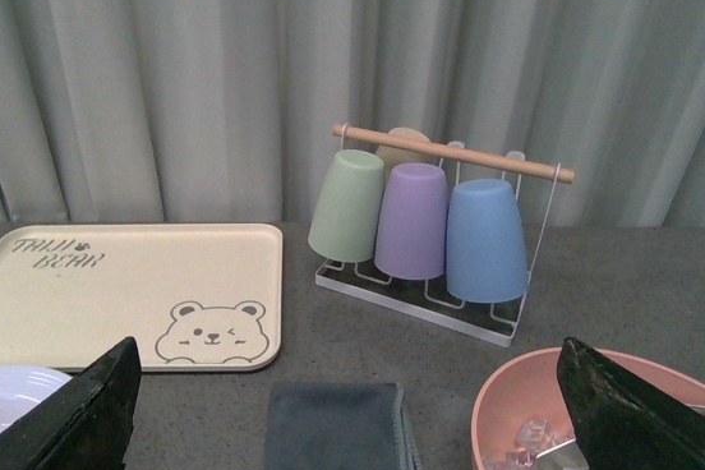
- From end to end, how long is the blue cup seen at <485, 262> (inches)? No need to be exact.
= 5
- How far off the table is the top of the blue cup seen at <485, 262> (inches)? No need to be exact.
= 6
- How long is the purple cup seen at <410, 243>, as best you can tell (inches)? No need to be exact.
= 5
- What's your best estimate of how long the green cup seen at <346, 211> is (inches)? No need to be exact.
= 5
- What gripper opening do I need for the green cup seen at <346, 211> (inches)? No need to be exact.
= 3
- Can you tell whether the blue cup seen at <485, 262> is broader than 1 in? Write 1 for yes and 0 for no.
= 1
